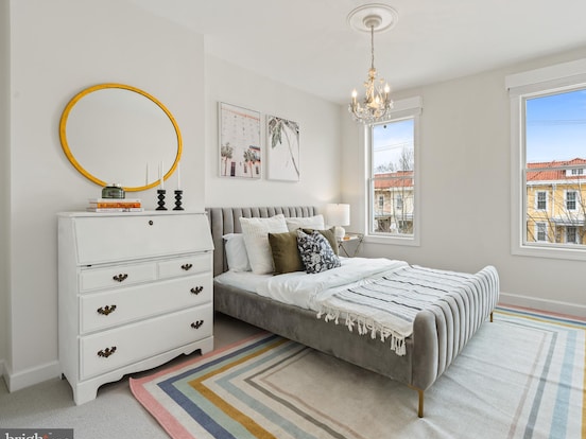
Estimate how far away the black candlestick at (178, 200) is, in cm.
254.5
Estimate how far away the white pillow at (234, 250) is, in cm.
312.5
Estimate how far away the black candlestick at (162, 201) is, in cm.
243.6
